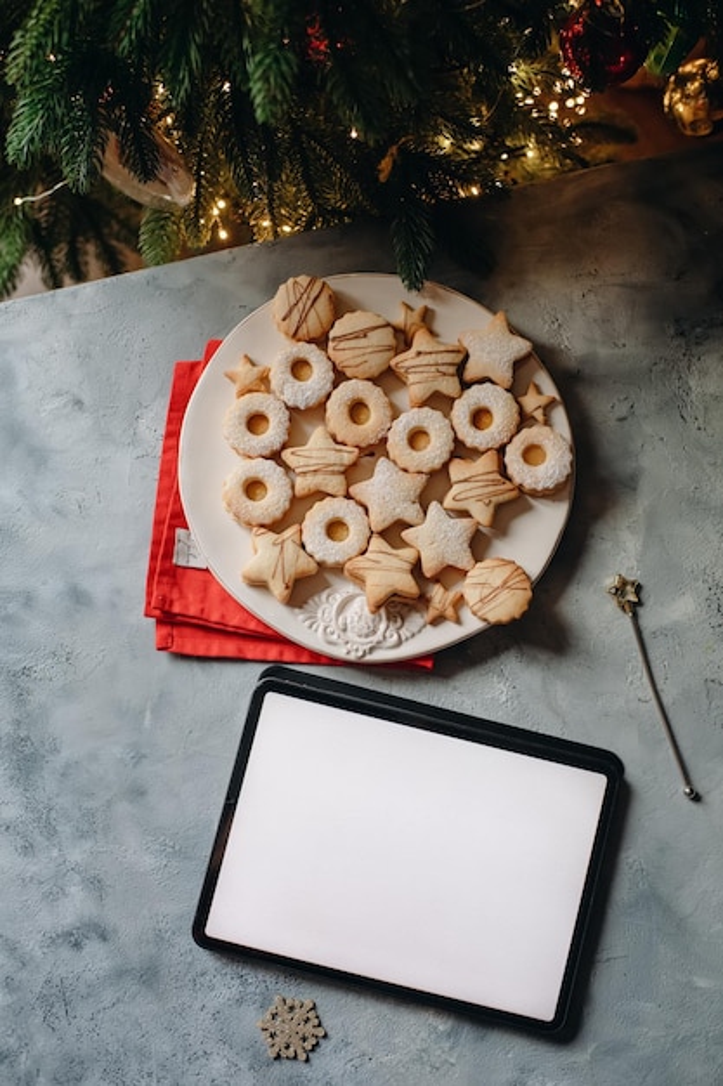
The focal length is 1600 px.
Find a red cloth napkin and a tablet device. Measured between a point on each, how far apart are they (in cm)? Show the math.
Red cloth napkin: pixel (196, 590), depth ≈ 107.2 cm
Tablet device: pixel (408, 849), depth ≈ 105.2 cm
Difference across the image ≈ 22.1 cm
Depth difference = 107.2 - 105.2 = 2.0 cm
Distance = √(difference across the image² + depth difference²) = √(22.1² + 2.0²) = 22.2 cm
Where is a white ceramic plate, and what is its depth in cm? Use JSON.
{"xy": [328, 590], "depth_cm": 104.6}
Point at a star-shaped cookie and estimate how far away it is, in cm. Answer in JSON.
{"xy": [384, 573], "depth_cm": 102.4}
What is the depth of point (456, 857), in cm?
105.0
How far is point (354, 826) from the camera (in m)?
1.06
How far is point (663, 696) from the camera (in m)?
1.06
